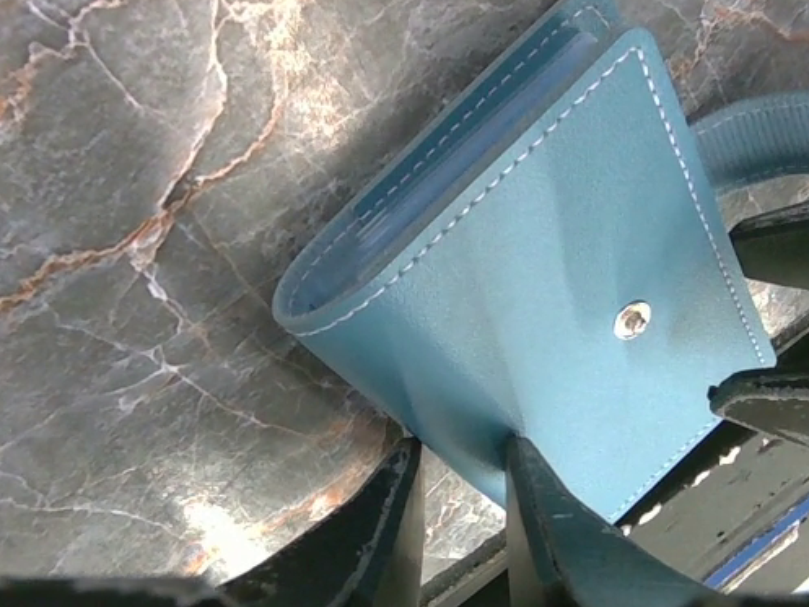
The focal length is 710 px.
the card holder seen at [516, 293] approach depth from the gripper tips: 0.6 centimeters.
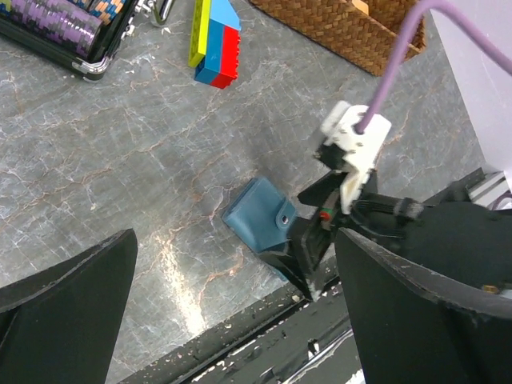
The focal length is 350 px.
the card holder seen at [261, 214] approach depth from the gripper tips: 15.3 centimeters.
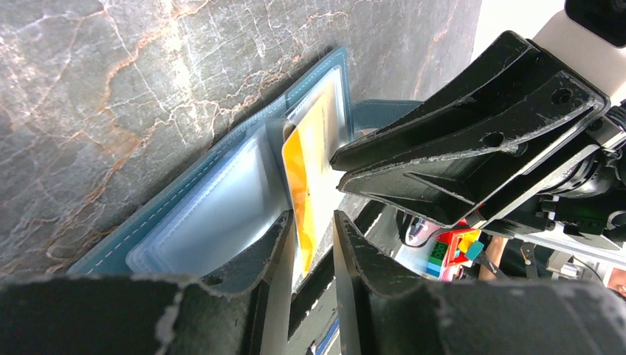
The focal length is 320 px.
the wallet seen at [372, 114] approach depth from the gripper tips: 8.9 centimeters.
